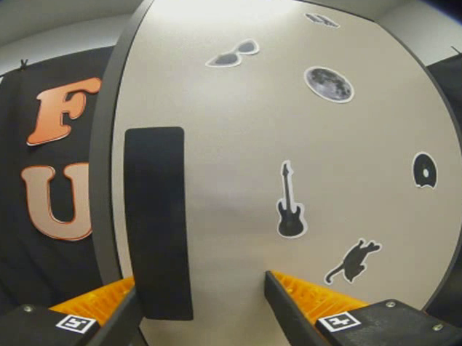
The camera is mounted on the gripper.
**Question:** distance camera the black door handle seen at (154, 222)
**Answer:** 12.0 cm

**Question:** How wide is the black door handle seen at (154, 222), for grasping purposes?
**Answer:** 3.3 cm

